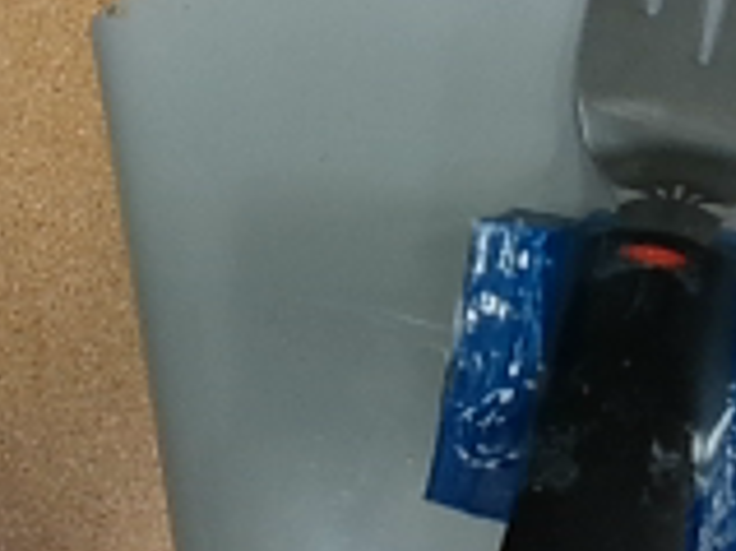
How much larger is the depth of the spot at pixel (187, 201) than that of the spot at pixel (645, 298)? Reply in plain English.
My estimate is 6.2 cm.
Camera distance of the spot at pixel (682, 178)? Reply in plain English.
Its depth is about 22.9 cm.
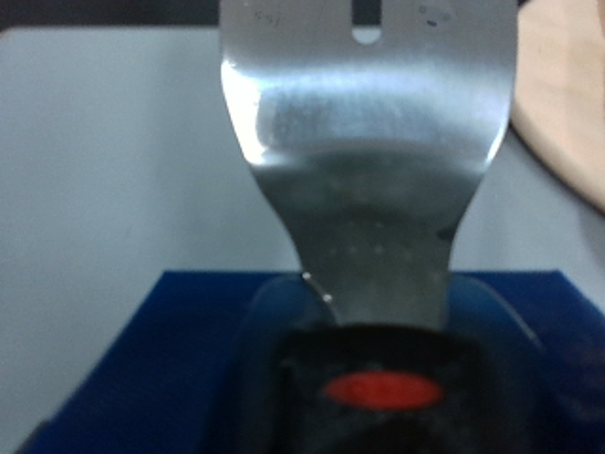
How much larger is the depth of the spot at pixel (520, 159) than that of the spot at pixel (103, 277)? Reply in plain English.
My estimate is 3.4 cm.
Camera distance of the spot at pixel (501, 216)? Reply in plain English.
Its depth is about 19.4 cm.
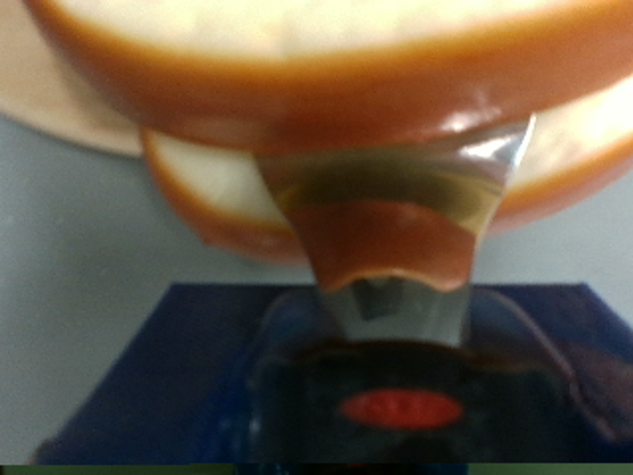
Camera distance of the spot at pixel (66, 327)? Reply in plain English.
Its depth is about 11.8 cm.
